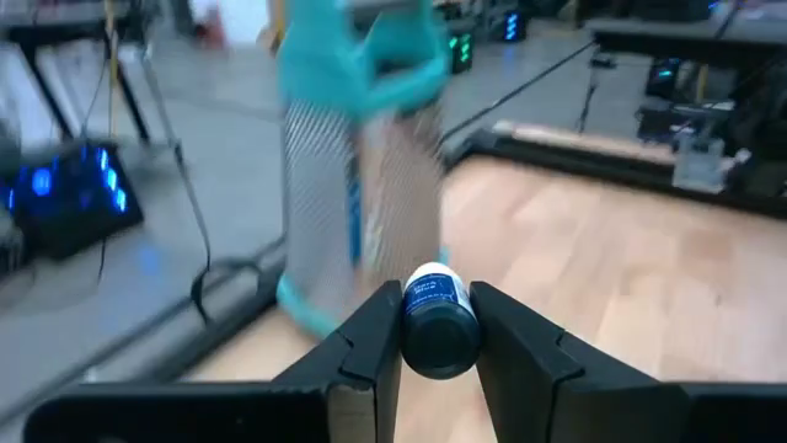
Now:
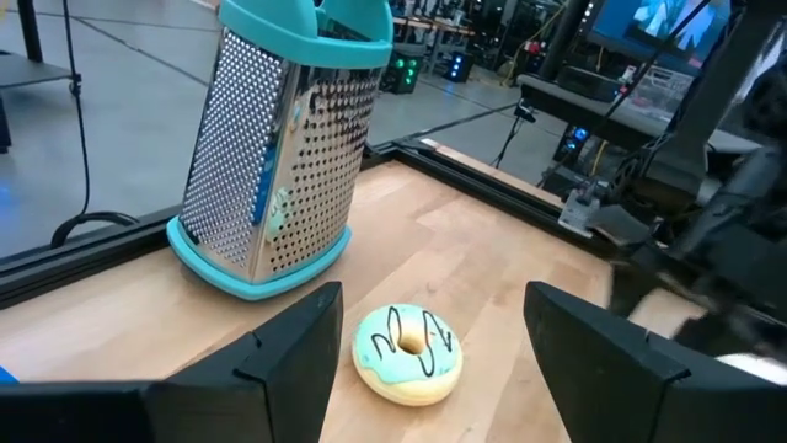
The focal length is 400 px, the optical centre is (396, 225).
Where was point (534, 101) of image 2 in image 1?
[612, 44]
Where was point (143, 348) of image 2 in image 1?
hidden
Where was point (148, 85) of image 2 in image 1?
[232, 134]
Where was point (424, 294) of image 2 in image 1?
[539, 301]
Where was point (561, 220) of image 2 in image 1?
[677, 178]
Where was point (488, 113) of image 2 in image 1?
[558, 66]
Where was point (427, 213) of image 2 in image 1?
[521, 206]
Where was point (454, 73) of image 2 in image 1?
[510, 35]
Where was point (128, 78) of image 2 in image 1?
[215, 132]
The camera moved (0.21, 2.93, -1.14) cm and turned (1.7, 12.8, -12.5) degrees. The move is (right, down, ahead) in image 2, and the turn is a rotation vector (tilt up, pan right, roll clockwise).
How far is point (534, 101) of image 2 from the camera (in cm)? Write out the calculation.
In image 1: (612, 44)
Lens distortion: small
Without the rotation = (612, 44) rotated by (-1.7, -12.8, 12.5) degrees = (535, 111)
Parallax in y = 111 - 101 = 10 px
Pixels from centre = 111 - 225 = -114 px
Depth = (focal length × move down - pixels from centre × move ahead) / parallax = (400 × 2.93 - (-114) × (-1.14)) / 10 = (1172 - 129.96) / 10 = 1042.04 / 10 = 104.2 cm
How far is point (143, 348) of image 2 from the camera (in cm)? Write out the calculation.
In image 1: hidden, so can't triangulate
Depth ≈ 26.1 cm
